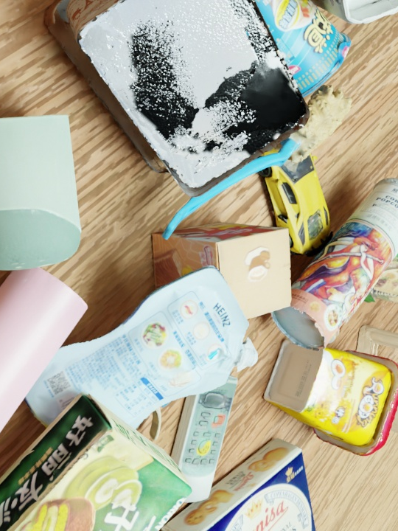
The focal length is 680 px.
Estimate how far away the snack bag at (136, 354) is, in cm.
57.0
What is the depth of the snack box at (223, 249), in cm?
64.0
